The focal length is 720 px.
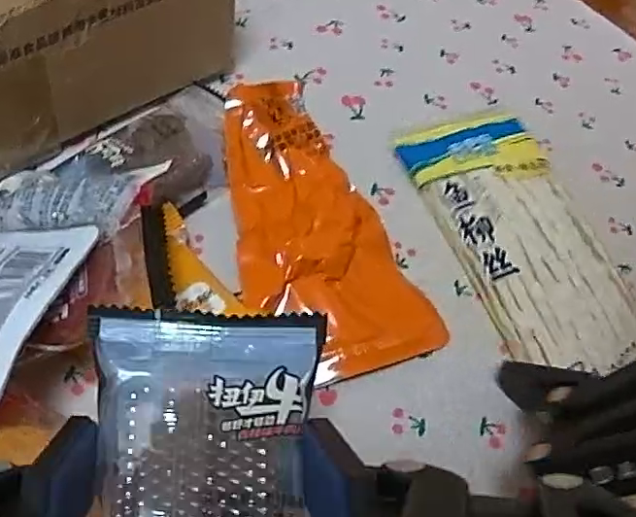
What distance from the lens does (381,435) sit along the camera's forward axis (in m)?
0.244

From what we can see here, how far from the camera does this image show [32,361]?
0.681 ft

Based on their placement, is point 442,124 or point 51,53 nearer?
point 51,53

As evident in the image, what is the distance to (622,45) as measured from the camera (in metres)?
0.420

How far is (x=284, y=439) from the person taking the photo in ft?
0.471

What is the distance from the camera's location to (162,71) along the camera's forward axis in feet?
1.019

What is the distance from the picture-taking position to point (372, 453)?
0.240 metres

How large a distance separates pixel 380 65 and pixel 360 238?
0.410 feet

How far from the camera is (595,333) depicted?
0.923 feet

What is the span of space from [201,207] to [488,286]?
12.1 centimetres

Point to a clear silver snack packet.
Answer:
[204, 436]

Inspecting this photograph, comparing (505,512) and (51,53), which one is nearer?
(505,512)

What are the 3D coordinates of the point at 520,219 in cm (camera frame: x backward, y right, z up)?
(-31.1, 9.0, 1.7)

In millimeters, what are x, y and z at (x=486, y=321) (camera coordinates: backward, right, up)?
(-280, 67, -24)

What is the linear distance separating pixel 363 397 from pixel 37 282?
11.8cm

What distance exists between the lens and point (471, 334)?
275 millimetres

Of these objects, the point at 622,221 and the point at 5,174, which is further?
the point at 622,221

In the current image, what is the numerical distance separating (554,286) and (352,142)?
0.364 ft
